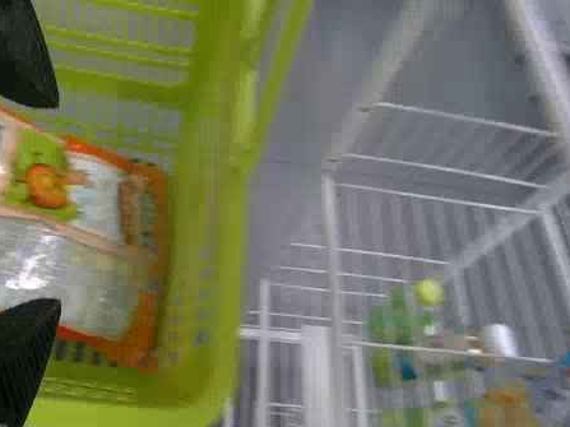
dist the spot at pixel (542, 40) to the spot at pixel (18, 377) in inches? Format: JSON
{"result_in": 10}

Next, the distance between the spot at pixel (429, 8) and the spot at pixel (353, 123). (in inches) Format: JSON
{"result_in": 5}

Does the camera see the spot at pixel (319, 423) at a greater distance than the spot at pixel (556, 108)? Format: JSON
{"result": true}

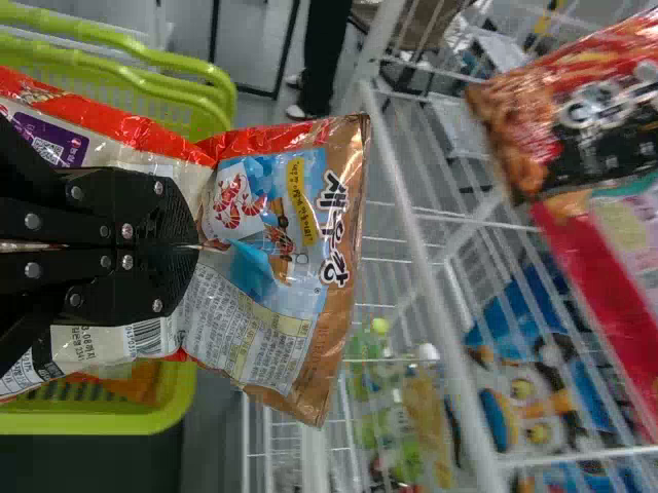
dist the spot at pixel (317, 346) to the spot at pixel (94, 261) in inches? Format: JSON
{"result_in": 3}

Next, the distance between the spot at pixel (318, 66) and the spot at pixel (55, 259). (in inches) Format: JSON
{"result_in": 78}

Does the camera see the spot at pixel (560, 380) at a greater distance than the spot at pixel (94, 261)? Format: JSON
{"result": true}

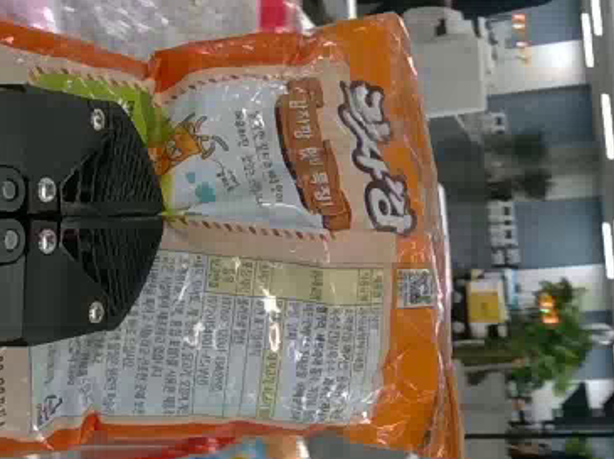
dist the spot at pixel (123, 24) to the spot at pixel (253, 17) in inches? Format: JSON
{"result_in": 3}

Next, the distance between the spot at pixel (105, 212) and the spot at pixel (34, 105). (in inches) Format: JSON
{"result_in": 1}

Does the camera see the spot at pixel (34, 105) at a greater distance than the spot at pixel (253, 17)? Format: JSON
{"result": false}

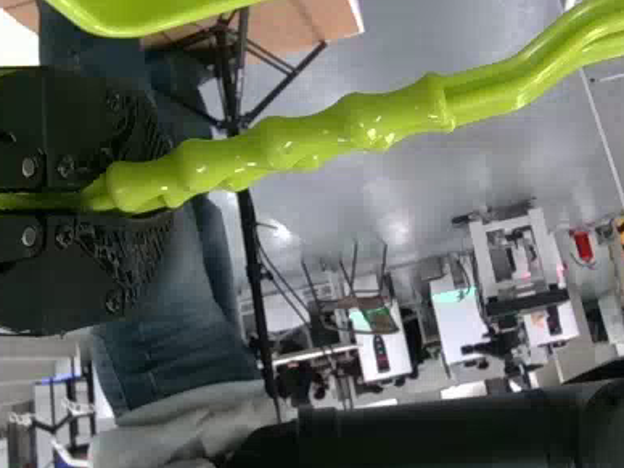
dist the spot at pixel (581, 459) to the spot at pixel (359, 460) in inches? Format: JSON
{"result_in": 5}

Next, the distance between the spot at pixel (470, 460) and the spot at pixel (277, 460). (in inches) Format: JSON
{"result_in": 4}

